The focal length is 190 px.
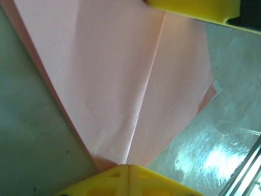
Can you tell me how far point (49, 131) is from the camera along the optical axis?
68 millimetres

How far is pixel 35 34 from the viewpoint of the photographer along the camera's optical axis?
0.061 m

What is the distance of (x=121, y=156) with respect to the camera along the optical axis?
9.2 centimetres

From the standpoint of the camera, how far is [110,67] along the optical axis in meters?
0.081

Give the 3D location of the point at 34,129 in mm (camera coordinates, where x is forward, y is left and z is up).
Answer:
(65, 33, -11)

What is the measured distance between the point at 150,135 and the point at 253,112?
156mm

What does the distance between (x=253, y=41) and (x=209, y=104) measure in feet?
0.273

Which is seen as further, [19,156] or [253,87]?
[253,87]

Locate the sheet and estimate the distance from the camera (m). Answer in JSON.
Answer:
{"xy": [116, 73], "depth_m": 0.083}

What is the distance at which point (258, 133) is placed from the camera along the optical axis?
0.740 feet

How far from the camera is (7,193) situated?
0.062 m

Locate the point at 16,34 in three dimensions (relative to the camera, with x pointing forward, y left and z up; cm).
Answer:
(5.8, 3.4, 1.9)

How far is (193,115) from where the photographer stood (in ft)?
0.421

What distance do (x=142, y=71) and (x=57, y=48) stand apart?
4.1cm

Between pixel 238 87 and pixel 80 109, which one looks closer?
pixel 80 109

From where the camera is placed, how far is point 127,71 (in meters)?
0.087

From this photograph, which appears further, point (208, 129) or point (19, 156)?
point (208, 129)

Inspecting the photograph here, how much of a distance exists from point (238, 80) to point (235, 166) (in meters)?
0.090
